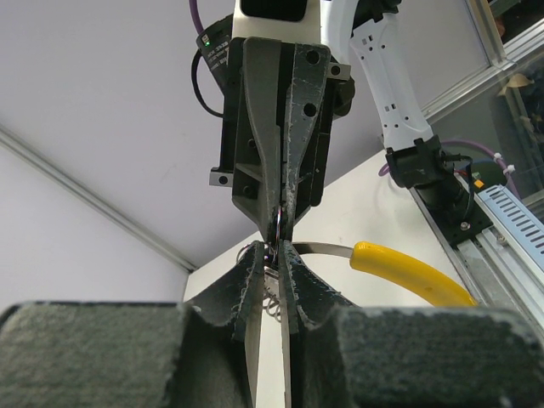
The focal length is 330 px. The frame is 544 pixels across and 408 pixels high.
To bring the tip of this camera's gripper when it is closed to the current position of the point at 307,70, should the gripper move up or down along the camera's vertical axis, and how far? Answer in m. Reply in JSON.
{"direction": "up", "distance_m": 0.097}

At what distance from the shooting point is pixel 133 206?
0.971 meters

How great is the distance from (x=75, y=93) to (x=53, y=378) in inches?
35.26

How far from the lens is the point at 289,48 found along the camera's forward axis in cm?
19.6

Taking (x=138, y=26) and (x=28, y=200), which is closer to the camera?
(x=138, y=26)

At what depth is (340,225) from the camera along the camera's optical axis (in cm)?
73.4

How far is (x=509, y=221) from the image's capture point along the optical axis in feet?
1.609

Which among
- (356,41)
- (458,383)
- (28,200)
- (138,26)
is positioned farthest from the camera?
(28,200)

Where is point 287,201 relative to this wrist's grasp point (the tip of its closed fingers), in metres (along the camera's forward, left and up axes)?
(0.009, -0.007, 0.021)

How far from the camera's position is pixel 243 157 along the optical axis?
0.210 meters

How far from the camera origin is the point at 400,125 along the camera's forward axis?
19.66 inches

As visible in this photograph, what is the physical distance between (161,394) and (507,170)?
64.6cm

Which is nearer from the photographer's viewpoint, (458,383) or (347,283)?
(458,383)

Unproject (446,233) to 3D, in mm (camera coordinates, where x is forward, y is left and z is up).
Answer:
(542, -285, -42)

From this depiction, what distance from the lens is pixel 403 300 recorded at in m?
0.523

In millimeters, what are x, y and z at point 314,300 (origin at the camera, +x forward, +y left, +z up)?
(82, -10, -23)

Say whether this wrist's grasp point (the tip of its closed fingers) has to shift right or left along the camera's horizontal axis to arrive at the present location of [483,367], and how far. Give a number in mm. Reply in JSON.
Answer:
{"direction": "right", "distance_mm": 19}

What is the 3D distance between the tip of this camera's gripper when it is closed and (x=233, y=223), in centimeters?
87.5

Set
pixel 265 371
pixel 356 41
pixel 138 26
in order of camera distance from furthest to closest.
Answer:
pixel 138 26
pixel 265 371
pixel 356 41

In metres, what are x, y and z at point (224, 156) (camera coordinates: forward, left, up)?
(0.230, 0.033, 0.035)

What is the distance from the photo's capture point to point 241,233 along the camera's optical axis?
104.1 centimetres

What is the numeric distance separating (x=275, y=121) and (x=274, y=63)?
37 mm

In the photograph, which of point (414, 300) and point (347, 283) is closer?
point (414, 300)

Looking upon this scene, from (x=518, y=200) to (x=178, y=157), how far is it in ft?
2.401

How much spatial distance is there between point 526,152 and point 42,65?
116.1 centimetres

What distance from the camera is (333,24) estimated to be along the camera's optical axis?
0.374m

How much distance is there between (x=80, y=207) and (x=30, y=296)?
0.918 ft
